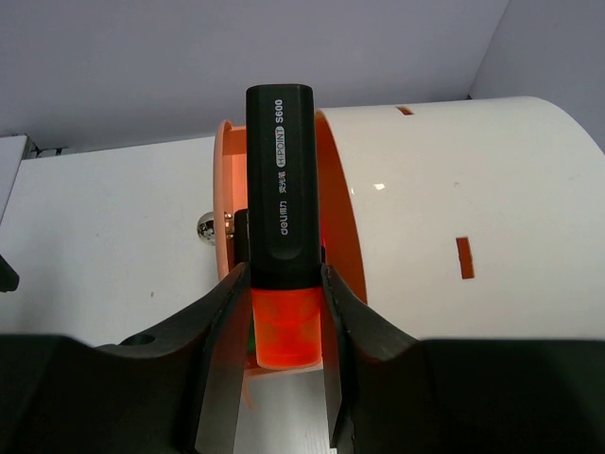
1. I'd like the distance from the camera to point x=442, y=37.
0.553 m.
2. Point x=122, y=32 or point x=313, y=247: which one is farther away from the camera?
Point x=122, y=32.
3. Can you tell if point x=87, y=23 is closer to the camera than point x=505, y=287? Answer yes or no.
No.
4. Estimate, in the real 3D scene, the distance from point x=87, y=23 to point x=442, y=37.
0.491 m.
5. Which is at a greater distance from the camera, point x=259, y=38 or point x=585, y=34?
Point x=259, y=38.
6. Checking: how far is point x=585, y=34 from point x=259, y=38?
0.394 m.
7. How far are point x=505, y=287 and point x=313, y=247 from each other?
0.123 m.
